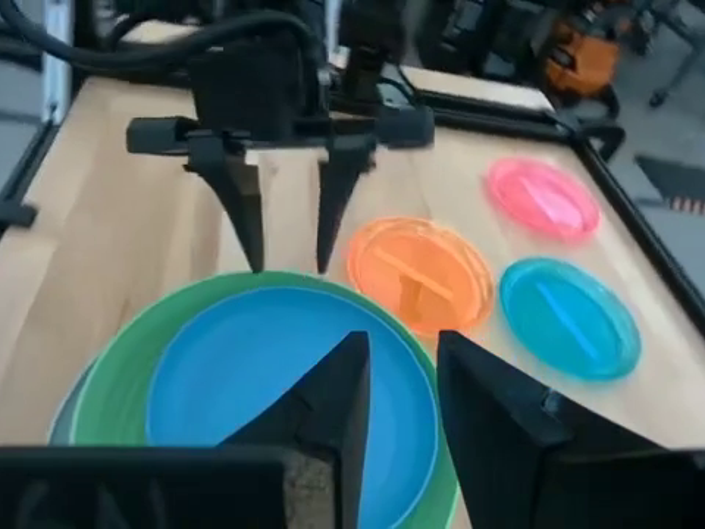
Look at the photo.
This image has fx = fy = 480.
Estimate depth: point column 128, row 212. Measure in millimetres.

Its depth is about 468mm.

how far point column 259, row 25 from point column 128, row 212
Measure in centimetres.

About 30.0cm.

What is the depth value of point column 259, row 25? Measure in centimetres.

23.4cm.

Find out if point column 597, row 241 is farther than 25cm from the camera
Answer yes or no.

Yes.

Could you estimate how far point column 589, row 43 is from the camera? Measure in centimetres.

276.9cm, roughly.

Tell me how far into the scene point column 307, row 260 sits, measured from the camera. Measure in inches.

That's 18.8in.

